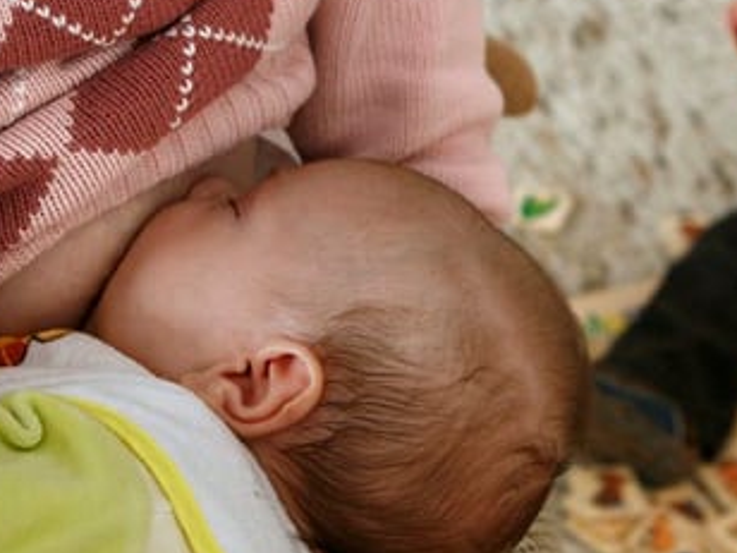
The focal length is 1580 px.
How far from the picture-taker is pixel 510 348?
771mm

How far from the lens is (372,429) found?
76 centimetres

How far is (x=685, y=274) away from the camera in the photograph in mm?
1559

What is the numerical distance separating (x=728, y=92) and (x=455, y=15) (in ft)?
3.19

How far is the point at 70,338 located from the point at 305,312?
0.36 feet

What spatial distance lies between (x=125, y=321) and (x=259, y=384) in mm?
74

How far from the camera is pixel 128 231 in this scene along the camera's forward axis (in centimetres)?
80

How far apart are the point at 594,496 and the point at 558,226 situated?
32cm

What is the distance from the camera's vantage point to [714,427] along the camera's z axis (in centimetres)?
148

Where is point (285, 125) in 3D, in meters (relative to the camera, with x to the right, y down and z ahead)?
(-0.05, -0.09, 0.91)

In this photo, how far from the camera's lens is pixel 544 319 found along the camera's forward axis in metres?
0.79

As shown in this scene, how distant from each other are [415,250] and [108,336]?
0.16 m

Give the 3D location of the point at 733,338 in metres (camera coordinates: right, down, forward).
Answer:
(0.36, 0.06, 1.52)

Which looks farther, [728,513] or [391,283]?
[728,513]

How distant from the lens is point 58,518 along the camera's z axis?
0.64m

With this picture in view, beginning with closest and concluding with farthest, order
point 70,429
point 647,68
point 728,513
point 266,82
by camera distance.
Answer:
point 70,429 < point 266,82 < point 728,513 < point 647,68

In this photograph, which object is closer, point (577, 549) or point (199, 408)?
point (199, 408)

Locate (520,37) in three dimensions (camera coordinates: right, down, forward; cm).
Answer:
(17, -27, 177)

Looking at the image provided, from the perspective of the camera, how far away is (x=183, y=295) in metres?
0.78

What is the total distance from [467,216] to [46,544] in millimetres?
278

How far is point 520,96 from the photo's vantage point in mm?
1049

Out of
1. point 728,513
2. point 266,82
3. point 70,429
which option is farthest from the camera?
point 728,513

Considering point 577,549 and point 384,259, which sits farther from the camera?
point 577,549
